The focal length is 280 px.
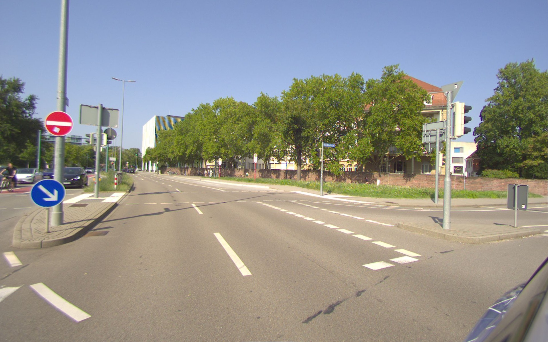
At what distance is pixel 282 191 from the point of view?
19.8 m

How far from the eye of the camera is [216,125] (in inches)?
2399

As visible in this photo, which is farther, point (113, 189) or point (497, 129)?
point (497, 129)

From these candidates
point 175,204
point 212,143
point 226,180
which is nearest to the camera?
point 175,204

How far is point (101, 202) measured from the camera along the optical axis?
1135 cm

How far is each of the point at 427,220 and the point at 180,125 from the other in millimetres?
65272

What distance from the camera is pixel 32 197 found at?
594 cm

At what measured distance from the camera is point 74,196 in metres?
14.5

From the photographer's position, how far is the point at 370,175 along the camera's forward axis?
47.3 m

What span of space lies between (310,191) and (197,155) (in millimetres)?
58719

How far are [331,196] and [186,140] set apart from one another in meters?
52.4

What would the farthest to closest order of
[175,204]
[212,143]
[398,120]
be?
[212,143] → [398,120] → [175,204]

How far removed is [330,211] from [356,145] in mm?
35767

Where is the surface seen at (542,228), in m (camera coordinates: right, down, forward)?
(8.38, 1.79, 8.73)

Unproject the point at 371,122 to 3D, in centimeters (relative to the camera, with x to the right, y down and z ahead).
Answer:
(1536, -668, 4299)

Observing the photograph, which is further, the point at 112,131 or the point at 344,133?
the point at 344,133

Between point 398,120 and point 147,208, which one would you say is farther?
point 398,120

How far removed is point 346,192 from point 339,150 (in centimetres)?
2664

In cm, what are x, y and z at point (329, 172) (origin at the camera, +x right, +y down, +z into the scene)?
(1064, 78, 5084)

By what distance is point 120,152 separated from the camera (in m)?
35.5

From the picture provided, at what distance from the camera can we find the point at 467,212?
1345 cm

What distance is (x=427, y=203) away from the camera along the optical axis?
16.7 metres

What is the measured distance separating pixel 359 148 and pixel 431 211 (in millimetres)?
31743
